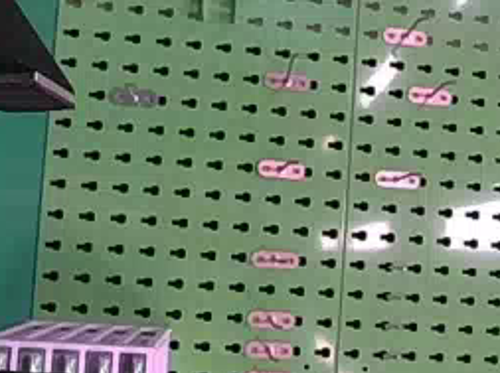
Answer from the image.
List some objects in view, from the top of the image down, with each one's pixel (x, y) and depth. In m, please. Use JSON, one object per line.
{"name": "pink pegboard hook", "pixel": [392, 36], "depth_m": 0.725}
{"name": "pink pegboard hook", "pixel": [277, 81], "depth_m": 0.706}
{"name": "pink pegboard hook", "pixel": [439, 95], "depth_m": 0.726}
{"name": "pink pegboard hook", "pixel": [293, 170], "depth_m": 0.704}
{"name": "pink pegboard hook", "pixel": [386, 178], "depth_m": 0.715}
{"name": "pink pegboard hook", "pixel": [263, 259], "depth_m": 0.699}
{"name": "pink pegboard hook", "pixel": [259, 318], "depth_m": 0.693}
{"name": "pink pegboard hook", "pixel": [269, 350], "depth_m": 0.693}

